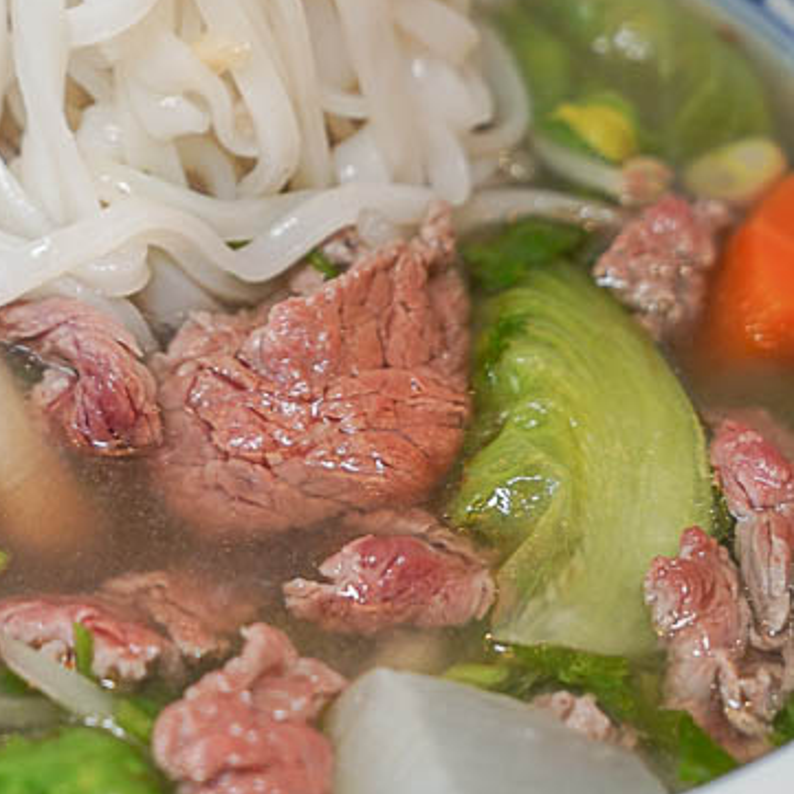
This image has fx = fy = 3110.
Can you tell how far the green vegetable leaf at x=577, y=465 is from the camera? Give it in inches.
The green vegetable leaf at x=577, y=465 sits about 16.1 in away.
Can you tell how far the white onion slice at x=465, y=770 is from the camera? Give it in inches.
The white onion slice at x=465, y=770 sits about 13.9 in away.
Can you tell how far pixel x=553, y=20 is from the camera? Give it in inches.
Pixel x=553, y=20 sits about 20.1 in away.
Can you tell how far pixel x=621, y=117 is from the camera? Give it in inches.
Pixel x=621, y=117 sits about 19.0 in away.
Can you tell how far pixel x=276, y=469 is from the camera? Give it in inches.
Pixel x=276, y=469 sits about 16.2 in away.
